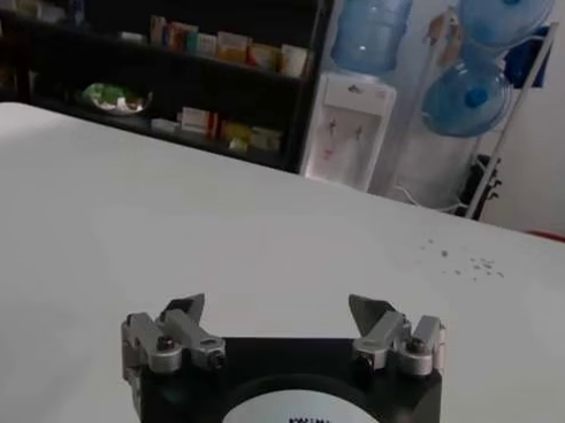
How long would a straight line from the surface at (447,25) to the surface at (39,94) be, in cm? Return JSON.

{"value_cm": 193.7}

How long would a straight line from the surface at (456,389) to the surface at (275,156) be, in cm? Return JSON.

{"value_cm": 156.2}

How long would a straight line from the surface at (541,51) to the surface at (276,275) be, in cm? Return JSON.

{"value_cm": 139.6}

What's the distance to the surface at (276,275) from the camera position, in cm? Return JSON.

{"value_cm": 41.5}

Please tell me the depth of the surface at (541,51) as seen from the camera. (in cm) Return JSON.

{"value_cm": 132.4}

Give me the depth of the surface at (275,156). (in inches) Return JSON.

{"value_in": 71.7}

